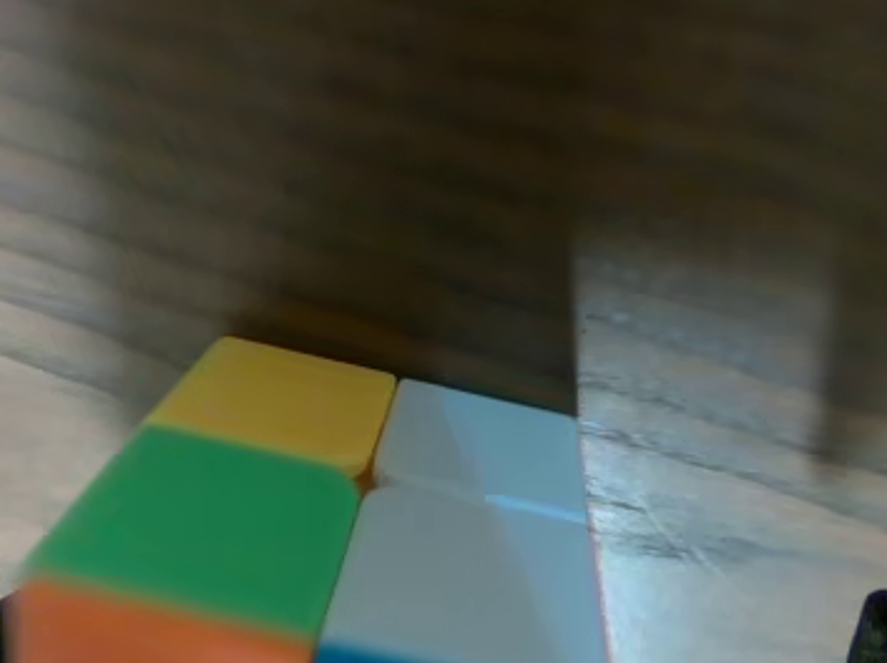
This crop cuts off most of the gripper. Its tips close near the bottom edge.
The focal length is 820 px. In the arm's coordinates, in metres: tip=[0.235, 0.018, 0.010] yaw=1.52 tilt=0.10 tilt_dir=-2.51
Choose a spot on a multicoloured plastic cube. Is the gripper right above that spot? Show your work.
Multicoloured plastic cube: at (320, 571)
Spot straight below the gripper: (458, 514)
Offset right in the picture ≈ -0.010 m
Offset up in the picture ≈ 0.021 m (measured parallel to the ground, though from here the point appears below the landing spot)
Picture right, in the arm's axes = (cos(yaw), sin(yaw)) = (cos(1.52), sin(1.52)) = (0.051, 0.999)
Picture up, in the arm's axes = (-sin(yaw), cos(yaw)) = (-0.999, 0.051)
Move = offset right × picture right + offset up × picture up = -0.010 × (0.051, 0.999) + 0.021 × (-0.999, 0.051) = (-0.021, -0.009) m
Goal = tip + move = (0.235, 0.018) + (-0.021, -0.009) = (0.214, 0.009) m
Distance to move = √((-0.021)² + (-0.009)²) = 0.023 m
Lined up (within 0.02 m)? 0.023 ≥ 0.02, so no
